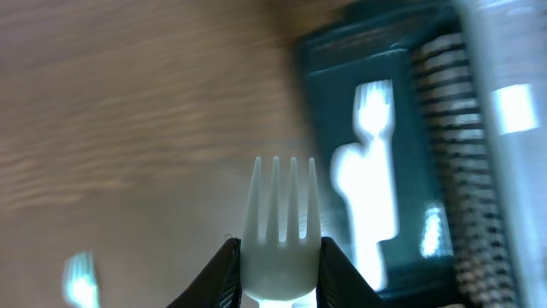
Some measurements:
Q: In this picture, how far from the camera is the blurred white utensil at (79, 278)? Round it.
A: The depth of the blurred white utensil at (79, 278) is 31 cm.
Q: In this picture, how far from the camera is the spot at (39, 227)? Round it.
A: The depth of the spot at (39, 227) is 30 cm.
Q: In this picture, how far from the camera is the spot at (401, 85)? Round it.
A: The depth of the spot at (401, 85) is 27 cm.
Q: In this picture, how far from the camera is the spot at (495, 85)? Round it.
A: The depth of the spot at (495, 85) is 27 cm.
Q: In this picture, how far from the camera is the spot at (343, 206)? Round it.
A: The depth of the spot at (343, 206) is 29 cm.
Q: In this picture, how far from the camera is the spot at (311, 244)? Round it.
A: The depth of the spot at (311, 244) is 9 cm.
